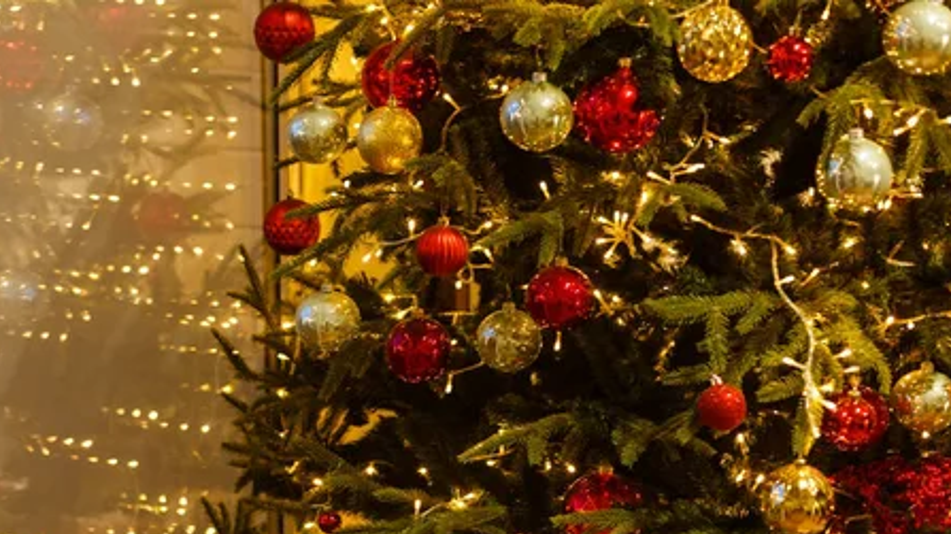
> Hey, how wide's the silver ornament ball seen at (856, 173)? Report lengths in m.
I'd estimate 0.077 m.
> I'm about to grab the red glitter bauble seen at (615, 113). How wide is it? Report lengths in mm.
About 81 mm, judging by the image.
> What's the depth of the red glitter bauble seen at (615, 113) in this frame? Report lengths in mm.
I'd estimate 1973 mm.
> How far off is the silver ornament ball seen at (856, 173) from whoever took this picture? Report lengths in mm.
1889 mm from the camera.
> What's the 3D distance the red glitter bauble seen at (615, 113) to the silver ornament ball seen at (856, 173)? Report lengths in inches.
Roughly 9.7 in.
